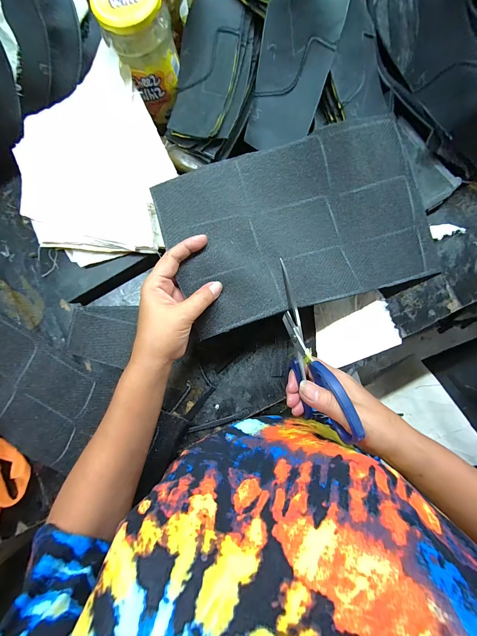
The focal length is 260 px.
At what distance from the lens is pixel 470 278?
0.34 metres

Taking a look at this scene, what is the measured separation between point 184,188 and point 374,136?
0.24m

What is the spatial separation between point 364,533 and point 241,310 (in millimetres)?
210

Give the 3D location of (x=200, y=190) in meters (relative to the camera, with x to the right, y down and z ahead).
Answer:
(-0.046, -0.153, 0.316)

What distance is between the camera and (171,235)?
31.0 cm

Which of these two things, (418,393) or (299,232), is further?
(418,393)

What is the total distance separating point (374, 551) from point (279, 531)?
0.203 ft

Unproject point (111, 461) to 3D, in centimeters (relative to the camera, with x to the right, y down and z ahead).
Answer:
(-13.0, 14.7, 27.1)

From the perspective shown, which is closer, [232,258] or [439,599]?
[439,599]

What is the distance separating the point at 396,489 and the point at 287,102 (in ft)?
1.33

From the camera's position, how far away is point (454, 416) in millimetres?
507

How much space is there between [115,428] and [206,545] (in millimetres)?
145

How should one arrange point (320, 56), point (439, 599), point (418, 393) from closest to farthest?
point (439, 599) → point (320, 56) → point (418, 393)

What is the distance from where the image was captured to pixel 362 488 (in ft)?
0.65

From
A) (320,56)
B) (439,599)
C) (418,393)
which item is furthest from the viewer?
(418,393)

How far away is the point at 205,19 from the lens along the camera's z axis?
0.31 m

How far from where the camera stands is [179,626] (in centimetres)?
14.7

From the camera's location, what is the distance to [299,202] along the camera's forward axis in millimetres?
325

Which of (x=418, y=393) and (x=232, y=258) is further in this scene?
(x=418, y=393)

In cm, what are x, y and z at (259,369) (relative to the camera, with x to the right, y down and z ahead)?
(2.8, 6.9, 35.7)

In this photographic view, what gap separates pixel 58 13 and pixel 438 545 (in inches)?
24.21

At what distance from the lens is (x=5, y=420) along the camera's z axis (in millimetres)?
374

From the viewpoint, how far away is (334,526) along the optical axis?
0.18 meters
